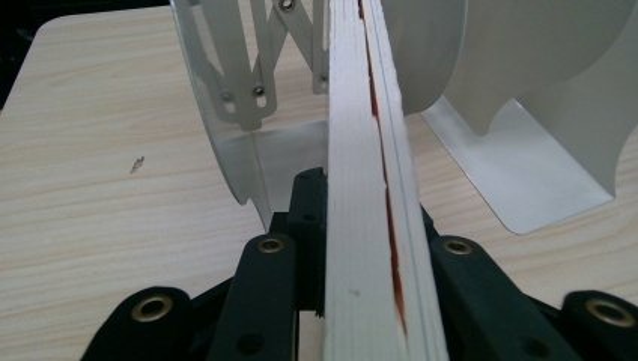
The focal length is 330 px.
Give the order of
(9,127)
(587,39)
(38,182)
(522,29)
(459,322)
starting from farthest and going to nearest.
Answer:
(9,127) → (38,182) → (522,29) → (587,39) → (459,322)

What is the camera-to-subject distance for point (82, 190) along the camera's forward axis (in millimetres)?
221

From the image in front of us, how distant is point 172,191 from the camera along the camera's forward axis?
0.222 metres

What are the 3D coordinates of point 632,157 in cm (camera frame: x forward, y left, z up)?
(24.4, -23.6, 1.8)

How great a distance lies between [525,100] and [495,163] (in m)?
0.072

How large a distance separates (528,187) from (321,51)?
172 mm

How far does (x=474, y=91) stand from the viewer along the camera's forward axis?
221mm

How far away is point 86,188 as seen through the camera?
0.728 feet

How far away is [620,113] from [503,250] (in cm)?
11.5

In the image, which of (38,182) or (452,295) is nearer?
(452,295)

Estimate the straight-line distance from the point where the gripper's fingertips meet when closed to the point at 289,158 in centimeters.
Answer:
13.0

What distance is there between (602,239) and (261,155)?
0.762 feet

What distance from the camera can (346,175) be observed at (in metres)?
0.079

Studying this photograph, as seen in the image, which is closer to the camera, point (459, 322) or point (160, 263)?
point (459, 322)

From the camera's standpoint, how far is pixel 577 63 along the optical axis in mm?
153

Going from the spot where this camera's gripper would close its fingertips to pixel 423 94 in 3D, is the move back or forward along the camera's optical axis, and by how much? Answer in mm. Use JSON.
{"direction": "forward", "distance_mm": 25}

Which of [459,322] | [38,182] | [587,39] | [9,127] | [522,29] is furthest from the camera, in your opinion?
[9,127]

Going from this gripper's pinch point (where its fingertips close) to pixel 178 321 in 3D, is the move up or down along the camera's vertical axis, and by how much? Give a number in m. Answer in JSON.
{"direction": "down", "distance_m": 0.018}

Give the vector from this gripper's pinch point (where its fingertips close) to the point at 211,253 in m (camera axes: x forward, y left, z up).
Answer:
(0.084, 0.075, -0.037)

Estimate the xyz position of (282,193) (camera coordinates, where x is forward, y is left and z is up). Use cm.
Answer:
(22.1, 2.5, -0.8)

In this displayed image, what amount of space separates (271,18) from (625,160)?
27.4 centimetres

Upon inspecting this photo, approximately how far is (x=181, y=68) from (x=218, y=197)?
148mm

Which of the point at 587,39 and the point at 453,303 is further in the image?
the point at 587,39

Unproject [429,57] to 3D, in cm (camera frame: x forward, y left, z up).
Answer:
(12.9, -4.4, 4.9)

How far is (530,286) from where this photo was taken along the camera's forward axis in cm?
18.9

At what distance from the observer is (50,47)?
310 millimetres

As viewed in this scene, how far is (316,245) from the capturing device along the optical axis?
0.084 metres
